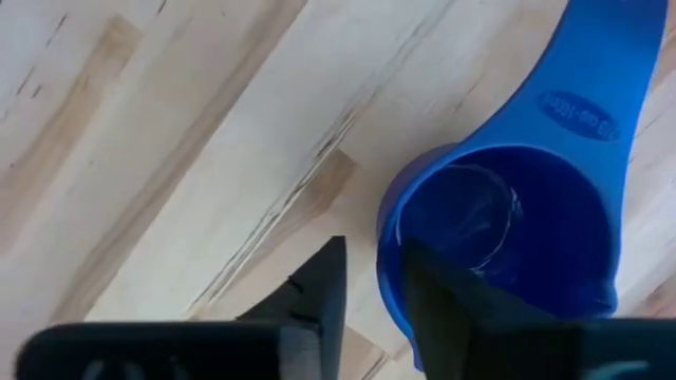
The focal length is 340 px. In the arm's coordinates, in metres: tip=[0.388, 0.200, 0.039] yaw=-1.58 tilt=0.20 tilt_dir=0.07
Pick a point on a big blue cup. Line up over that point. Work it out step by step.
Big blue cup: at (552, 143)
Where the gripper would land: (378, 250)
Gap right in the picture ≈ 0.050 m
Gap up in the picture ≈ 0.034 m
Picture right, in the arm's axes = (cos(yaw), sin(yaw)) = (cos(-1.58), sin(-1.58)) = (-0.009, -1.000)
Picture up, in the arm's axes = (-sin(yaw), cos(yaw)) = (1.000, -0.009)
Move = gap right * picture right + gap up * picture up = 0.050 * (-0.009, -1.000) + 0.034 * (1.000, -0.009) = (0.034, -0.050) m
Target = tip + move = (0.388, 0.200) + (0.034, -0.050) = (0.422, 0.150) m
Distance to move = sqrt(0.034^2 + (-0.050)^2) = 0.060 m
Lined up to begin with (within 0.02 m)? 0.060 >= 0.02, so no
